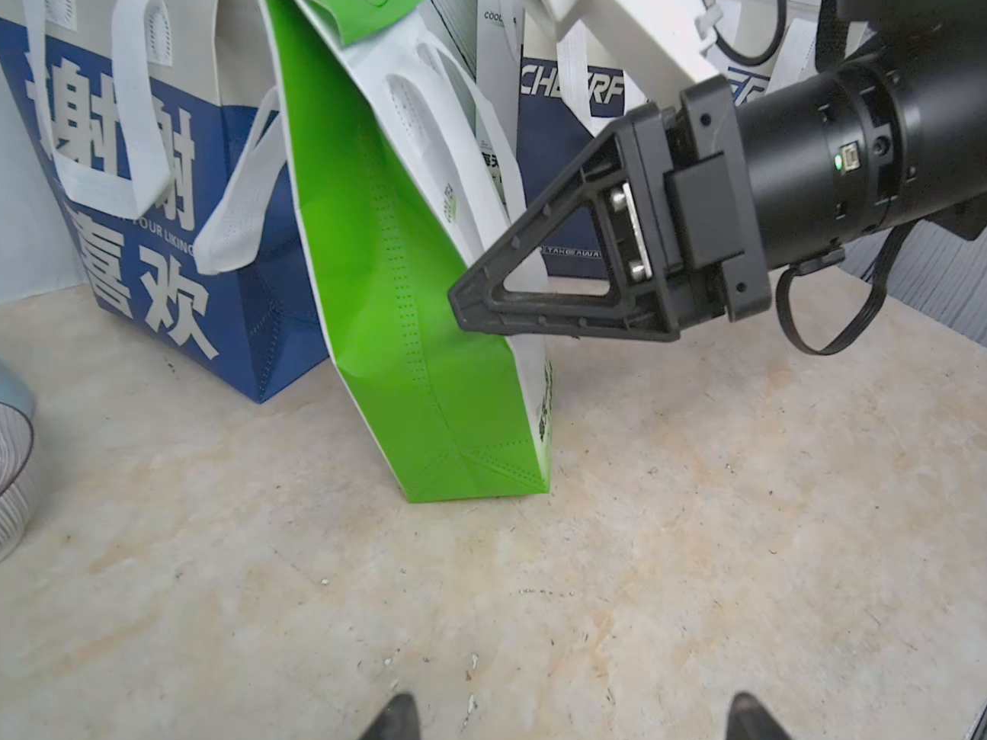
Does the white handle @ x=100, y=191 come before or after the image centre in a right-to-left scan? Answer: After
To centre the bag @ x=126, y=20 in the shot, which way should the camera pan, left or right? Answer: Left
